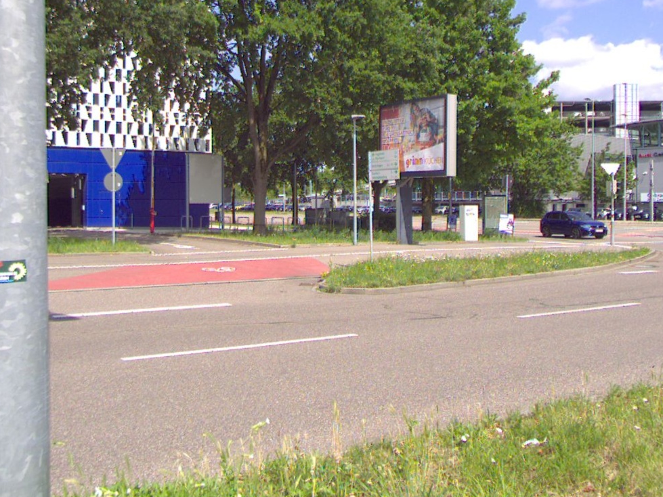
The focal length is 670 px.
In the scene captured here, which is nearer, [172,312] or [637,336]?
[637,336]

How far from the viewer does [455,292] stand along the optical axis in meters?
12.7

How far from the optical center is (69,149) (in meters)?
36.7

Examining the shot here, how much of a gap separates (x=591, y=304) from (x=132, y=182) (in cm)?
3301

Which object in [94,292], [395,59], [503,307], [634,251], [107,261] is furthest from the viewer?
[395,59]

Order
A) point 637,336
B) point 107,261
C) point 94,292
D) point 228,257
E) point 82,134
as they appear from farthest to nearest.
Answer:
point 82,134
point 228,257
point 107,261
point 94,292
point 637,336

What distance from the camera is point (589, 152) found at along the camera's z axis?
7302 centimetres

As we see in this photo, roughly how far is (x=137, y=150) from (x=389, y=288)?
98.0ft

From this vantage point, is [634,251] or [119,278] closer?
[119,278]

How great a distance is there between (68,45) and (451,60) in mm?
19927

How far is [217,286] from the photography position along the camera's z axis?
43.3 ft

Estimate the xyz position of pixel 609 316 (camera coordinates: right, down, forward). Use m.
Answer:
(3.74, 0.86, 9.71)

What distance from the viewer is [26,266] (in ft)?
49.3

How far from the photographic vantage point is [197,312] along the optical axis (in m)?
9.53

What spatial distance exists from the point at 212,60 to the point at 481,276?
1945 cm

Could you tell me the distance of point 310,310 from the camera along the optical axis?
32.8 ft

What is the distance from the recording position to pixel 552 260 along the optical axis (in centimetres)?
1737

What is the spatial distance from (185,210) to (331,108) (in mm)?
17059

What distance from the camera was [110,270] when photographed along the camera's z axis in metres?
15.1

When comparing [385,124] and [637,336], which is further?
[385,124]

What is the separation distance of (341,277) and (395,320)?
461cm

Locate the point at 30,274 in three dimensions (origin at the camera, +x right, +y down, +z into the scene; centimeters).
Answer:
(-655, 56, 1397)

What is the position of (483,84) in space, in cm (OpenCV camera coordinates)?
(737, -777, 3331)
